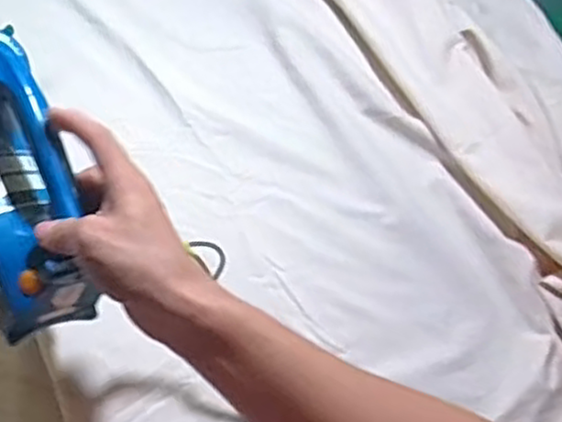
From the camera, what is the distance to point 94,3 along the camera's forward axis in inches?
30.49

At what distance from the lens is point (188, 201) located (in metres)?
0.689

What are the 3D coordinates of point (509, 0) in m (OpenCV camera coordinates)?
(0.231, -0.223, 0.823)

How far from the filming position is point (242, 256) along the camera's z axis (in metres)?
0.666

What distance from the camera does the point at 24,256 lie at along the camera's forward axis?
1.537ft

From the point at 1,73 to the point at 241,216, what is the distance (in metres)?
0.285

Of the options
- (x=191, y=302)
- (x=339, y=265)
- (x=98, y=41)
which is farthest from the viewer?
(x=98, y=41)

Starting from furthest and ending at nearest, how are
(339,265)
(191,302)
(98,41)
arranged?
1. (98,41)
2. (339,265)
3. (191,302)

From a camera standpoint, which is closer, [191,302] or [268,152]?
[191,302]

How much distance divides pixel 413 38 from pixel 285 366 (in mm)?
455

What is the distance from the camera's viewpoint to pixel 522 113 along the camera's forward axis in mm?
733

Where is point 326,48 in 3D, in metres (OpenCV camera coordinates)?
(0.045, -0.171, 0.776)

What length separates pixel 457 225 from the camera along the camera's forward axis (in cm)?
71.2

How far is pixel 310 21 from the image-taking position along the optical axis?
2.595 ft

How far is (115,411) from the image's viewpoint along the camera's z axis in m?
0.584

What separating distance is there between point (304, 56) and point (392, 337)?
0.982ft

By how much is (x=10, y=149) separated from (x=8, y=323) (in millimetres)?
126

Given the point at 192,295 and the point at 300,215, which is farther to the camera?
the point at 300,215

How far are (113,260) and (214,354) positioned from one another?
77mm

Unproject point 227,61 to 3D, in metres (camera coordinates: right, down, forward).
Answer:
(-0.057, -0.158, 0.758)

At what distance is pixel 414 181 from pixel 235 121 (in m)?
0.177

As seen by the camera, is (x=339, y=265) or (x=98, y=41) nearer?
(x=339, y=265)

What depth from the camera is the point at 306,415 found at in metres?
0.407
